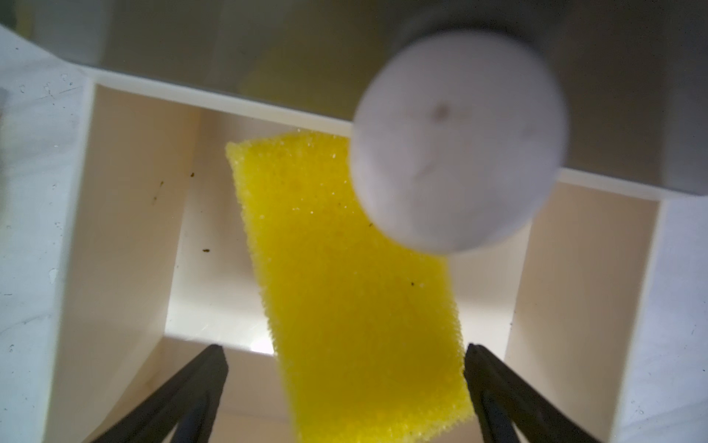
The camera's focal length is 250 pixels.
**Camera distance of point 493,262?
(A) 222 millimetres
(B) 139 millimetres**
(B) 139 millimetres

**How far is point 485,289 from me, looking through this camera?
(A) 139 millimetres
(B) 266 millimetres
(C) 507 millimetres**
(A) 139 millimetres

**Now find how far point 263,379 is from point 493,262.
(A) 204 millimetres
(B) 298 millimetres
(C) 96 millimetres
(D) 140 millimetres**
(D) 140 millimetres

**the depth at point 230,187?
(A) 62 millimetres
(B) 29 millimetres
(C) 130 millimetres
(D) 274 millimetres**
(C) 130 millimetres

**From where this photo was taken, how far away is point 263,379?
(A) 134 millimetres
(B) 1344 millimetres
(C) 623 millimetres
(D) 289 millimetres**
(A) 134 millimetres

